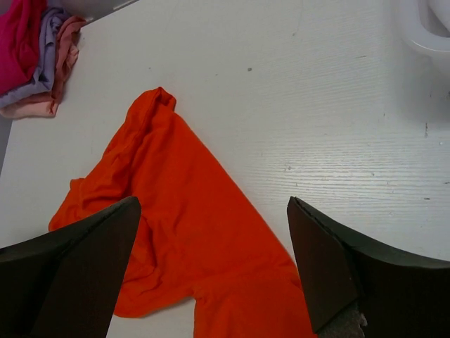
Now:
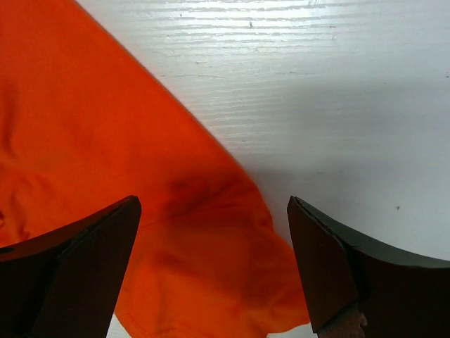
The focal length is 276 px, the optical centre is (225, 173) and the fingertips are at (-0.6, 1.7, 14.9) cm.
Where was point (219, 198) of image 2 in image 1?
[272, 266]
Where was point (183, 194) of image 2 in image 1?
[252, 262]
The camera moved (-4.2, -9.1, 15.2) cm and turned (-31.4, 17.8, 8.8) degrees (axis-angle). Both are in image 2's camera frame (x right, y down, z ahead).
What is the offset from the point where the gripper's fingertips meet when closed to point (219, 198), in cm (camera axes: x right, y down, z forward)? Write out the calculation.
Match in image 1: (272, 266)
Lens distortion: small
Without the rotation = (272, 266) rotated by (31.4, -17.8, -8.8) degrees = (185, 108)
Shift in y = 108 − 198 = -90 px
Pixels from centre = 108 − 173 = -65 px
Depth = (focal length × move down − pixels from centre × move ahead) / shift = (276 × (-9.1) − (-65) × 15.2) / (-90) = (-2511.6 − (-988)) / (-90) = -1523.6 / (-90) = 16.9 cm
Right of the camera = (x − centre x) × depth / focal length = (219 − 225) × 16.9 / 276 = -0.4 cm
Down from the camera = (y − centre y) × depth / focal length = (198 − 173) × 16.9 / 276 = 1.5 cm
From the fingertips = (right, down, depth) − fingertips = (-0.4, 1.5, 16.9) − (-0.6, 1.7, 14.9) = (0.2, -0.2, 2.0) cm
If I closed now, would that point be between the fingertips? maybe
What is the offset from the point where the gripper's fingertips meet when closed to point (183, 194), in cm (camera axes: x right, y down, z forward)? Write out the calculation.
Match in image 1: (252, 262)
Lens distortion: small
Without the rotation = (252, 262) rotated by (31.4, -17.8, -8.8) degrees = (165, 108)
Shift in y = 108 − 194 = -86 px
Pixels from centre = 108 − 173 = -65 px
Depth = (focal length × move down − pixels from centre × move ahead) / shift = (276 × (-9.1) − (-65) × 15.2) / (-86) = (-2511.6 − (-988)) / (-86) = -1523.6 / (-86) = 17.7 cm
Right of the camera = (x − centre x) × depth / focal length = (183 − 225) × 17.7 / 276 = -2.7 cm
Down from the camera = (y − centre y) × depth / focal length = (194 − 173) × 17.7 / 276 = 1.3 cm
From the fingertips = (right, down, depth) − fingertips = (-2.7, 1.3, 17.7) − (-0.6, 1.7, 14.9) = (-2.1, -0.4, 2.8) cm
If I closed now, would that point be between the fingertips? no
